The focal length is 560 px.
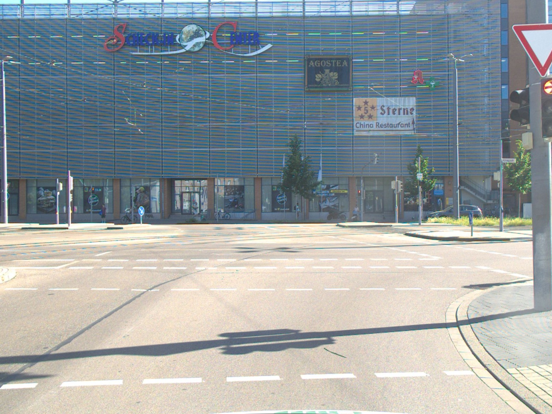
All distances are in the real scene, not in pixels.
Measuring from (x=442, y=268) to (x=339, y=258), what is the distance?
291 centimetres

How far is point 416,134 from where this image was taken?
62.0 meters

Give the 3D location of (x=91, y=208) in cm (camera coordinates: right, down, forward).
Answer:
(-2104, 17, 6397)

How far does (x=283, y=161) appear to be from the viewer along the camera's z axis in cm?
6253

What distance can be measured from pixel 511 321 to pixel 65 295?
22.2 ft

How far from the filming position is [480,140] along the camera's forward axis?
202ft

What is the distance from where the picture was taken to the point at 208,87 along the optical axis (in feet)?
206

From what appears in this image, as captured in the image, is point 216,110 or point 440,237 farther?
point 216,110

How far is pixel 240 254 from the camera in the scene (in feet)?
53.5

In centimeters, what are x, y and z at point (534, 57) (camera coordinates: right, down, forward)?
(372, -205, 792)

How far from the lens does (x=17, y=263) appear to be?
13.8m

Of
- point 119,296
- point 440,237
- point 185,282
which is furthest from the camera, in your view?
point 440,237

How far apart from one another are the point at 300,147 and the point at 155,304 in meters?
54.7

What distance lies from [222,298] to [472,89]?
201ft

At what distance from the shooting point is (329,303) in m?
8.88

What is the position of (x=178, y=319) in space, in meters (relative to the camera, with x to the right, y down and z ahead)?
(-1.27, 1.41, 7.34)

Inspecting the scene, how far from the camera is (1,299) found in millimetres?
8749

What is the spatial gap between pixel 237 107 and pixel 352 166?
14.4 m

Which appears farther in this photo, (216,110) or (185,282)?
(216,110)

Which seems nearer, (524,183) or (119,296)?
(119,296)

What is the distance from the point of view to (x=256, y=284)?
34.7 ft

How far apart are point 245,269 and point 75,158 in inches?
2200

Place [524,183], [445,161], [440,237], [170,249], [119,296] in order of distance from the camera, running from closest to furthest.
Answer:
[119,296]
[170,249]
[440,237]
[524,183]
[445,161]
